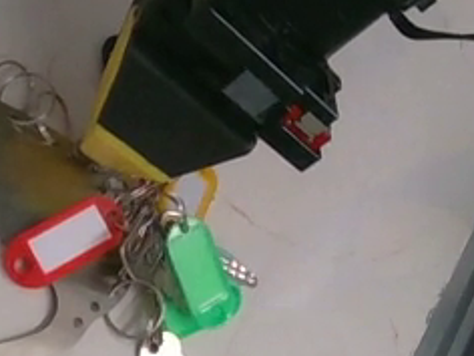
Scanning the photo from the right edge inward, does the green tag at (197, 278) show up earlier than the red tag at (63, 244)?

Yes.

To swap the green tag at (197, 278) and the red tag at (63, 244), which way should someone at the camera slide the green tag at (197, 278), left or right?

Left.

